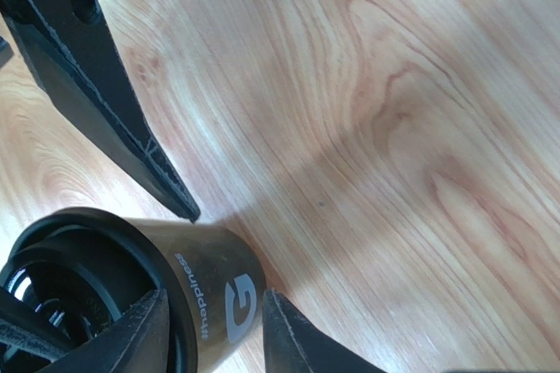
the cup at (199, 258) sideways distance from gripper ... Left by 0.6 cm.
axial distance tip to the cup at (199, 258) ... 3.0 cm.
